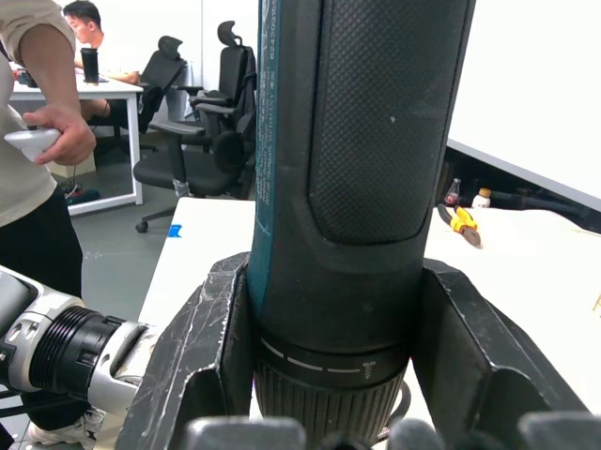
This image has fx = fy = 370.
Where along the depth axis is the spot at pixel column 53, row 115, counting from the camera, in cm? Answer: 54.2 centimetres from the camera.
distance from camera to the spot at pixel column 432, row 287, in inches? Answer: Estimated at 3.0 inches.
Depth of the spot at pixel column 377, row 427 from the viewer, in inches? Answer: Looks like 3.5 inches.
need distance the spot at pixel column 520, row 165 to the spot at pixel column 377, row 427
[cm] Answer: Looks like 112.6 centimetres.
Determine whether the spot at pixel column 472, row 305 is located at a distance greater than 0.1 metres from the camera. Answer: no
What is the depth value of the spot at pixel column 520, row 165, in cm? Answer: The depth is 102.4 centimetres.
